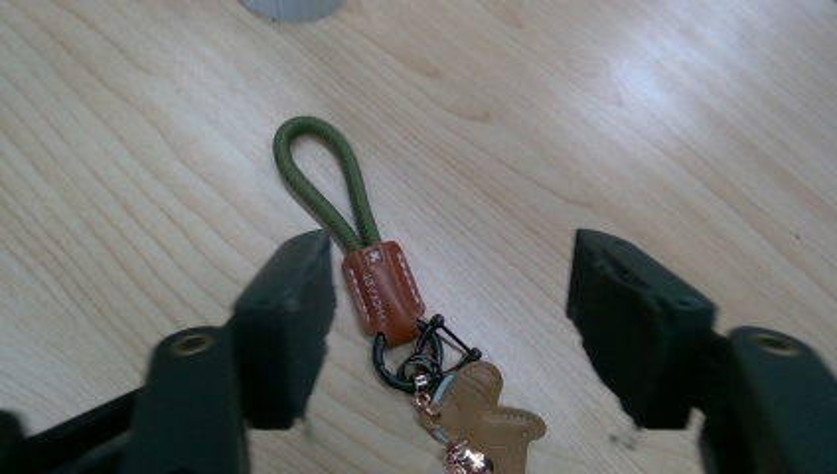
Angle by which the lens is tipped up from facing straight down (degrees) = 19
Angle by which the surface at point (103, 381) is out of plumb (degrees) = 90
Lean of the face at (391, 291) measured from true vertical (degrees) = 87
